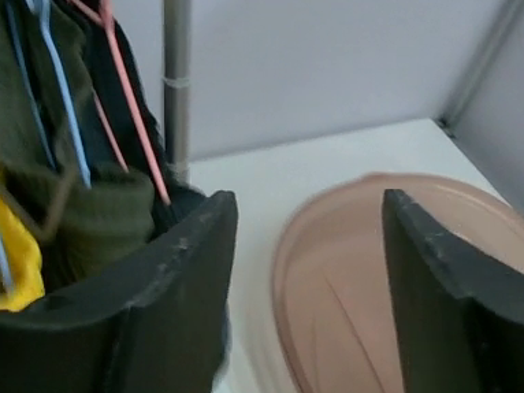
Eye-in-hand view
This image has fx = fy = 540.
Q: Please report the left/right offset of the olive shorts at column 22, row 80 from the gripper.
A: left by 223 mm
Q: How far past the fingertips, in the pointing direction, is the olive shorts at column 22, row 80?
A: about 215 mm
